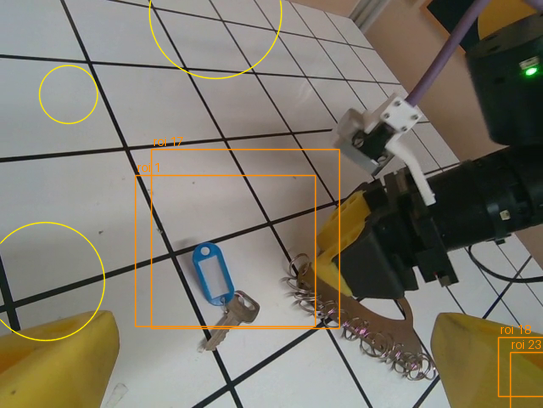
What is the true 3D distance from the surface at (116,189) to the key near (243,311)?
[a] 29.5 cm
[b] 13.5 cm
b
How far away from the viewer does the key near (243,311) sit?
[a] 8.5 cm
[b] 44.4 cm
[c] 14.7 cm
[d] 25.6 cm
d
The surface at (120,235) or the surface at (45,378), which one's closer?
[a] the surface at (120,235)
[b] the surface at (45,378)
b
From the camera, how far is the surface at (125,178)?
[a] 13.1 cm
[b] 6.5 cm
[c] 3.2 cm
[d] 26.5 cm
d
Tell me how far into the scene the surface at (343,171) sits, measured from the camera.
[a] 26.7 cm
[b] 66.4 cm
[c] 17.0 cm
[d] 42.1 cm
d
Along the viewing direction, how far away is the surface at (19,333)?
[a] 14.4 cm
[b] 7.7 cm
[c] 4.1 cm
b
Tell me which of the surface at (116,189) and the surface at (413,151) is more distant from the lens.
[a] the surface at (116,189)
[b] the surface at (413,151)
b
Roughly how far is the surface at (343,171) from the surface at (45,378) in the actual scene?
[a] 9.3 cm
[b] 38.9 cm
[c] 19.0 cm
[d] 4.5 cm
b
